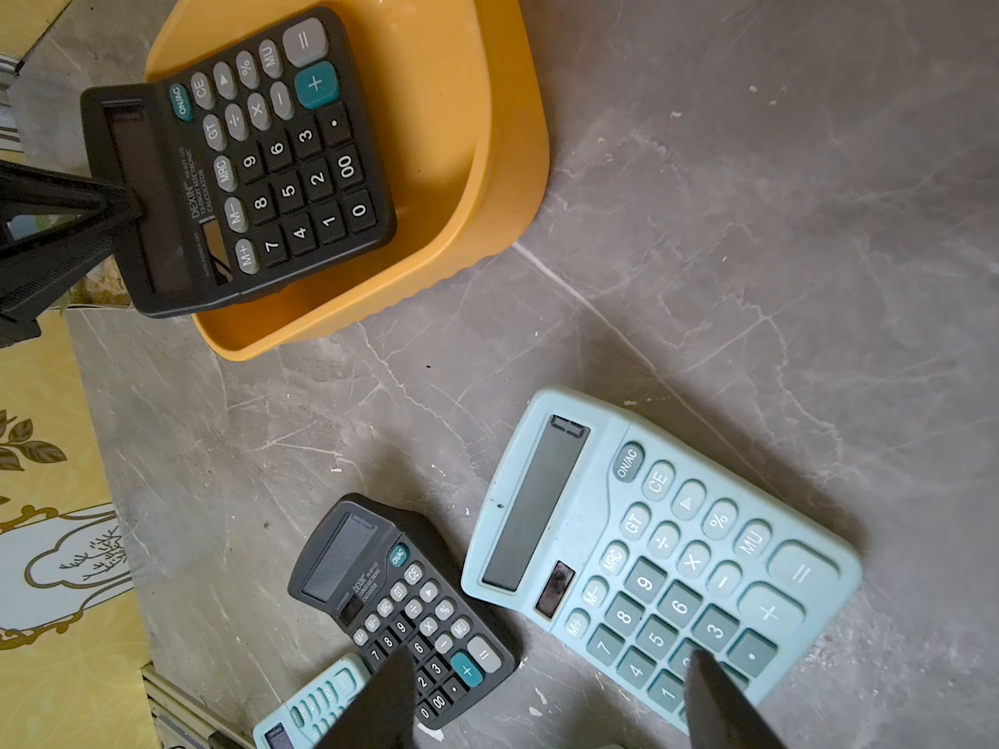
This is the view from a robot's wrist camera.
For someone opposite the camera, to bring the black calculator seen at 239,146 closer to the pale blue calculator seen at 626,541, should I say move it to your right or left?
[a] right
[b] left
[b] left
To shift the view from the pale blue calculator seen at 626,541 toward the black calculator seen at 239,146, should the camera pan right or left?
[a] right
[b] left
[b] left
